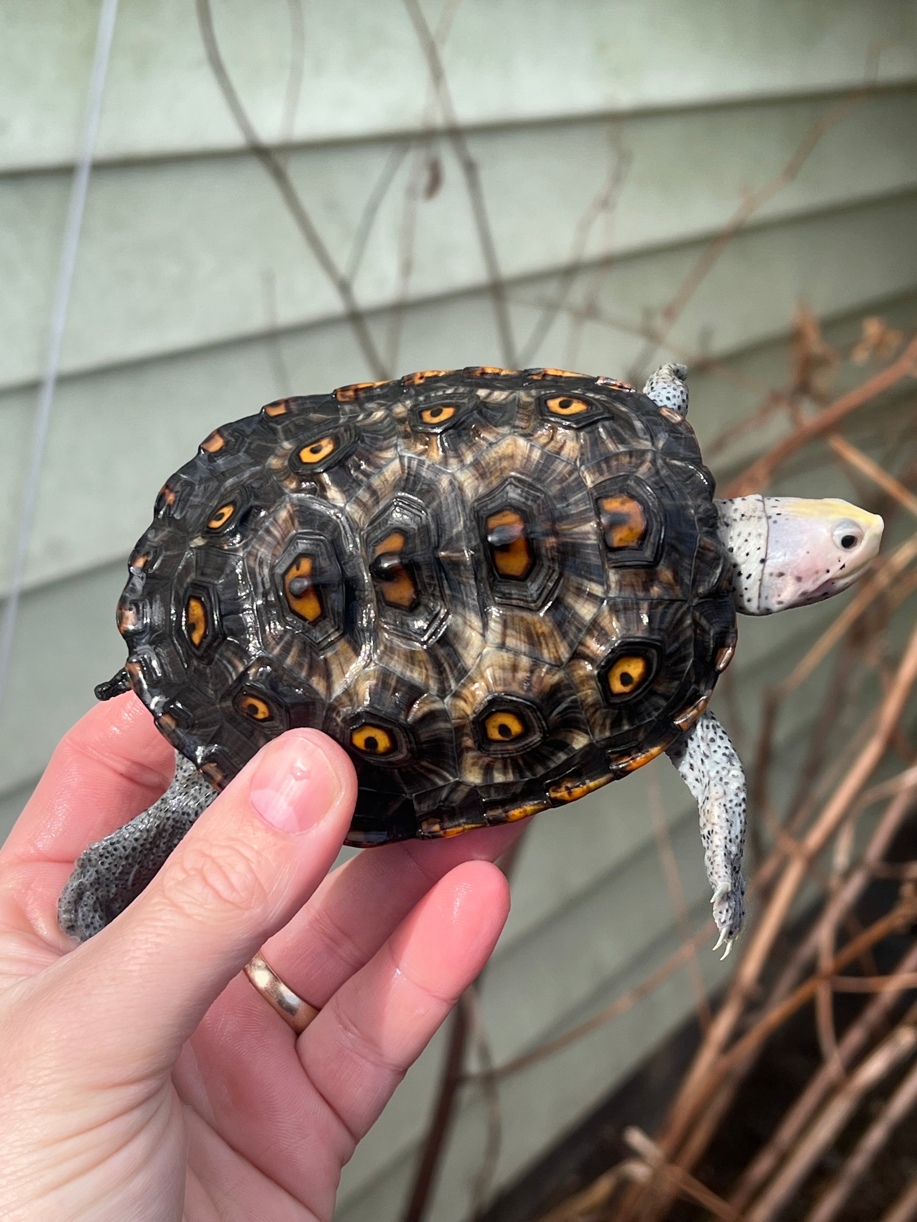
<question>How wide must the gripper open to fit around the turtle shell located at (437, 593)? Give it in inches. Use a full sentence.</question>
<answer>For the turtle shell located at (437, 593), the width is 3.6 in.</answer>
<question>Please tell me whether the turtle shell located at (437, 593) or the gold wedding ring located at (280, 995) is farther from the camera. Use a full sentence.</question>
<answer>Between the turtle shell located at (437, 593) and the gold wedding ring located at (280, 995), the more distant from the lens is the gold wedding ring.</answer>
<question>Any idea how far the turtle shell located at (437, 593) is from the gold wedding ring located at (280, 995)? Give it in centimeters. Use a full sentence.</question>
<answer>The segment joining the turtle shell located at (437, 593) and the gold wedding ring located at (280, 995) has a length of 11.7 cm.</answer>
